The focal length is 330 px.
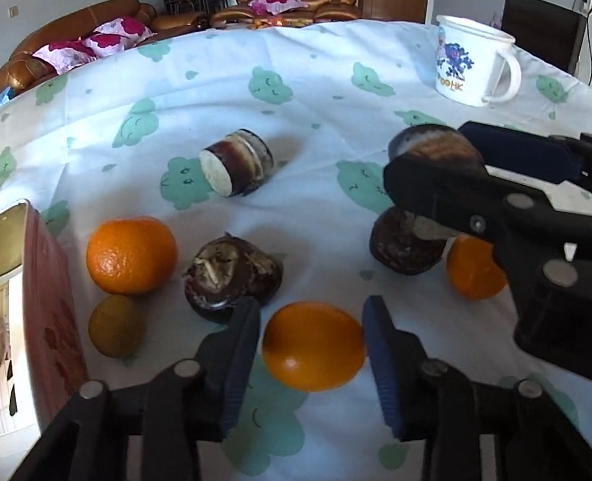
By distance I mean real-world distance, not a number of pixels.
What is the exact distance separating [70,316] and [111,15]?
130.72 inches

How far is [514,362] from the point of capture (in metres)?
0.12

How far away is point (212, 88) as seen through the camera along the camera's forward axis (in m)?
0.31

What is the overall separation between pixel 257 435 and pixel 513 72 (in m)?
0.39

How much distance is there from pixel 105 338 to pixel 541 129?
1.455 feet

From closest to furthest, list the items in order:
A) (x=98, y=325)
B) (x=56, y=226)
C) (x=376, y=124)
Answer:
(x=98, y=325)
(x=56, y=226)
(x=376, y=124)

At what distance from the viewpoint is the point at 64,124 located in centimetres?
26.7

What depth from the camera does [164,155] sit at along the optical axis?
0.25 meters

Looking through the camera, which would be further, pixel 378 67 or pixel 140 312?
pixel 378 67

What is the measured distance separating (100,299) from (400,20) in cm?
448.0

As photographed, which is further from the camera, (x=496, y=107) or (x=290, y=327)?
(x=496, y=107)

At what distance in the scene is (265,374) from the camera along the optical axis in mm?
132

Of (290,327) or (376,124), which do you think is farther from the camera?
(376,124)

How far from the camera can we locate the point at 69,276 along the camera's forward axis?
164 mm

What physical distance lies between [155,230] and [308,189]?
0.11 meters

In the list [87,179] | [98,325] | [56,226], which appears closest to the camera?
[98,325]

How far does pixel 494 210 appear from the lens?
7.1 centimetres

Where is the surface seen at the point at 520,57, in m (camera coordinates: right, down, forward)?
(0.349, -0.282, 0.365)

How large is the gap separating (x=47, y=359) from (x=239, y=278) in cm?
9.1

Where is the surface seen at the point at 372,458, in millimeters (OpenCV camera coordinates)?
(28, 85, 105)

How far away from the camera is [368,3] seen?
127.41 inches

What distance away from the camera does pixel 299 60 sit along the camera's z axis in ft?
1.11

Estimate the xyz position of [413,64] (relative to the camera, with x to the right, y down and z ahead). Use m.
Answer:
(0.154, -0.231, 0.368)
